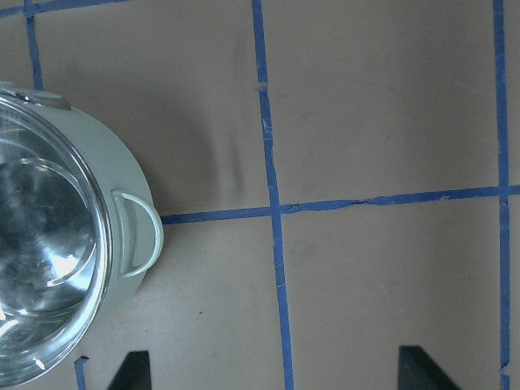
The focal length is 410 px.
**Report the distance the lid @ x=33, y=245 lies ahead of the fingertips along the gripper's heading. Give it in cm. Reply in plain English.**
Along where the gripper points, the separation between its tips and the lid @ x=33, y=245 is 25.2 cm.

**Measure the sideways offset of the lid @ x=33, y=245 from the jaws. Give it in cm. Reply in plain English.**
The side-to-side move that centers the gripper on the lid @ x=33, y=245 is 22.3 cm to the left.

